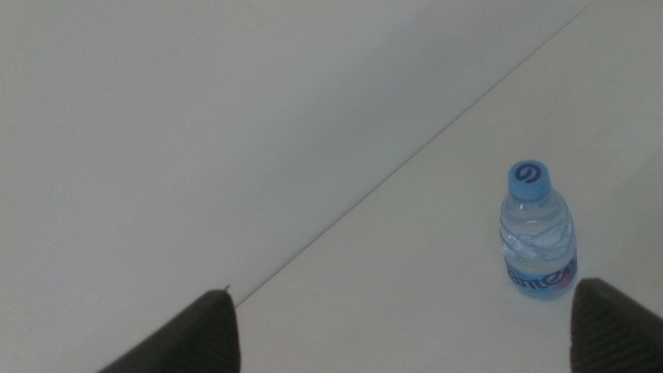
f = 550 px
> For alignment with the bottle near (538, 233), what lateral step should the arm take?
Approximately 0.117 m to the right.
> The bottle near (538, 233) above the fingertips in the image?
Yes.
